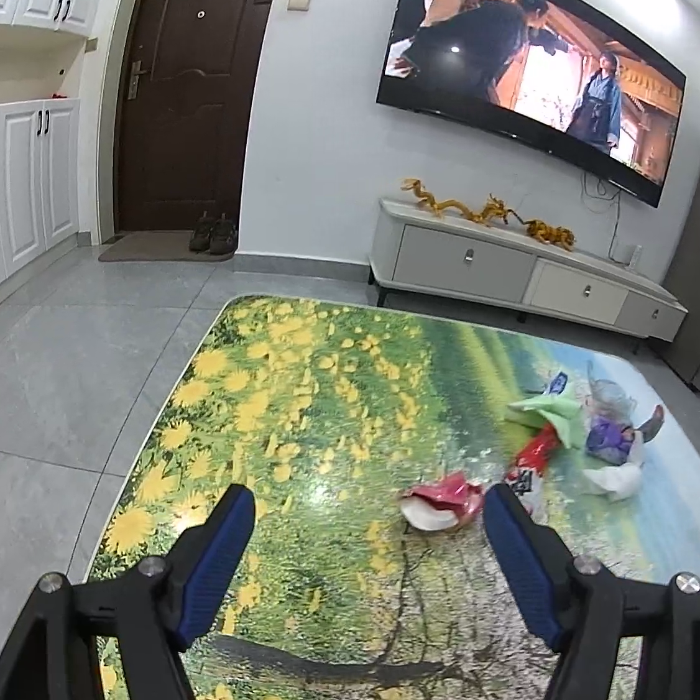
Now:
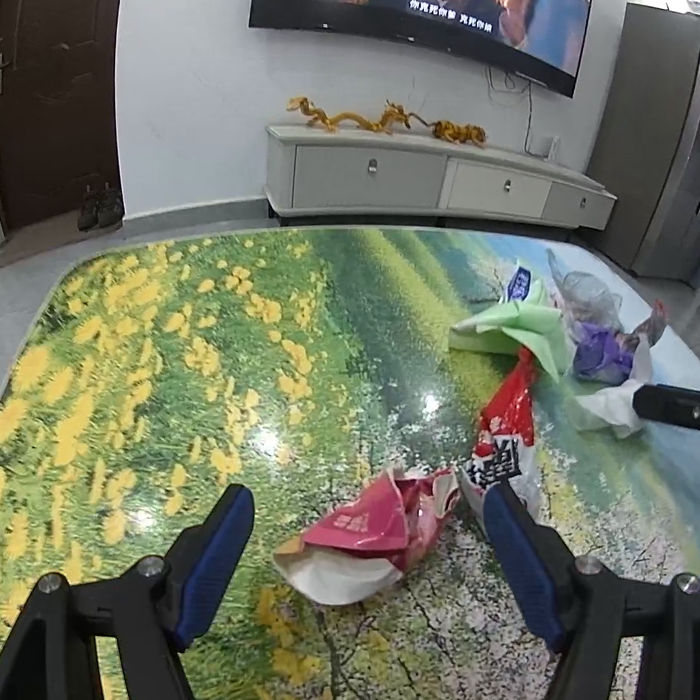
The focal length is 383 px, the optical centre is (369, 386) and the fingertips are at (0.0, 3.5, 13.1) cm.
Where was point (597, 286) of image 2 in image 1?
[617, 392]
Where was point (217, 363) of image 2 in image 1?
[357, 396]
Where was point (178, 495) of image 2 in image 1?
[328, 464]
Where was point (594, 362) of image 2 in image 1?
[597, 442]
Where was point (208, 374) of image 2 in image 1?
[351, 401]
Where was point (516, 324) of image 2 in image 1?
[550, 409]
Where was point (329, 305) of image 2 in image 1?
[431, 376]
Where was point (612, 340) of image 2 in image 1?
[615, 431]
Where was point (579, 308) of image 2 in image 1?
[602, 406]
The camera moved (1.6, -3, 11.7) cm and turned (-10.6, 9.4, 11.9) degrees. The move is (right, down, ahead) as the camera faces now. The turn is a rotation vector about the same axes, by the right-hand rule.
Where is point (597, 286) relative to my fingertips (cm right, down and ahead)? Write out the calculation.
Match in image 1: (617, 392)
Lens distortion: too large to triangulate
Depth by eye ≈ 24.3 cm
Right of the camera ≈ 17.1 cm
Down from the camera ≈ -7.5 cm
From the fingertips = (right, down, depth) - fingertips = (17.1, -7.5, 24.3) - (0.0, 3.5, 13.1) = (17.1, -11.0, 11.2) cm
Is that point where the fingertips would close? no
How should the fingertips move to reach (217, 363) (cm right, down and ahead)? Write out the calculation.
Match in image 1: (357, 396)
Lens distortion: too large to triangulate
Depth by eye ≈ 19.6 cm
Right of the camera ≈ -8.3 cm
Down from the camera ≈ -1.3 cm
From the fingertips = (right, down, depth) - fingertips = (-8.3, -1.3, 19.6) - (0.0, 3.5, 13.1) = (-8.3, -4.8, 6.5) cm
Is that point where the fingertips would close? no
